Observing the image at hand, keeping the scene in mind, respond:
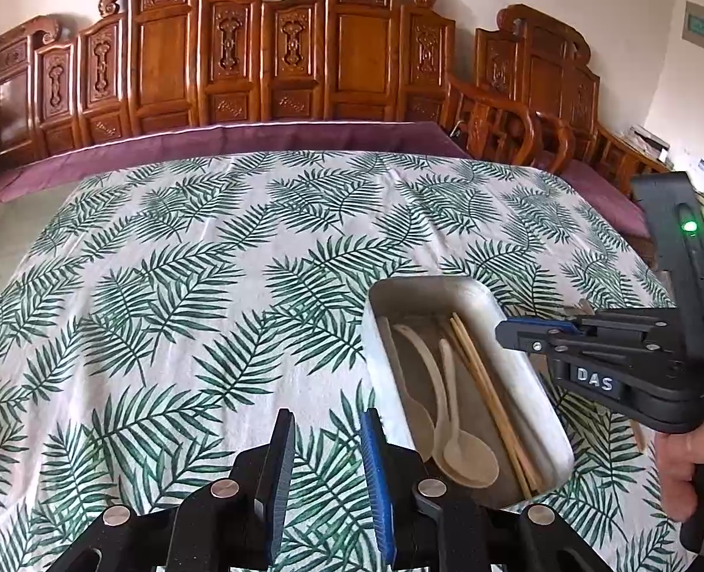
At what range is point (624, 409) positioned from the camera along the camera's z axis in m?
0.12

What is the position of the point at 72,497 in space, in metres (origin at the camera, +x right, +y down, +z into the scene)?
(-0.215, 0.156, 0.179)

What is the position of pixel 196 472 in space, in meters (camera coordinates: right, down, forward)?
(-0.114, 0.134, 0.221)

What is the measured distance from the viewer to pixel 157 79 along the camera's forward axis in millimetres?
999

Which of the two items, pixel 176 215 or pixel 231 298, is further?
pixel 176 215

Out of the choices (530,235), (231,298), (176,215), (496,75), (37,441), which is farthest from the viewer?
(496,75)

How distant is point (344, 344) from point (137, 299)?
22.8cm

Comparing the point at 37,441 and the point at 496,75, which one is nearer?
the point at 37,441

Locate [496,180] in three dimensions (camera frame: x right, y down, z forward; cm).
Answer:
(29.7, -22.3, 68.0)

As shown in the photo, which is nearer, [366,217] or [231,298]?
[231,298]

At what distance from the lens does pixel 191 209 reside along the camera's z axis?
18.82 inches

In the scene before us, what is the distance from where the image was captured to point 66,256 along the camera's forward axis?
38.3 cm

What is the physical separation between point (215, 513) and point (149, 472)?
0.21m

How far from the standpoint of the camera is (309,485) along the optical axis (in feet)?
0.75

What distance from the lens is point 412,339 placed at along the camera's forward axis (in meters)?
0.32

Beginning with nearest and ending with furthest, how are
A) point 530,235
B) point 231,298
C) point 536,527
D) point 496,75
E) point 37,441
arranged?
1. point 536,527
2. point 37,441
3. point 231,298
4. point 530,235
5. point 496,75

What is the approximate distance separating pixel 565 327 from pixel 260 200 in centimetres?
43.4

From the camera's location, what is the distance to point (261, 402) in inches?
10.79

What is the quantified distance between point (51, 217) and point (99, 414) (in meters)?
0.44

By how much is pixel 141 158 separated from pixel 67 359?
844 millimetres

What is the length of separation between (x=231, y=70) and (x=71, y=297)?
3.480 ft

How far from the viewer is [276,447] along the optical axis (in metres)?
0.10

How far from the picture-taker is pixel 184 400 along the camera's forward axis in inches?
10.40
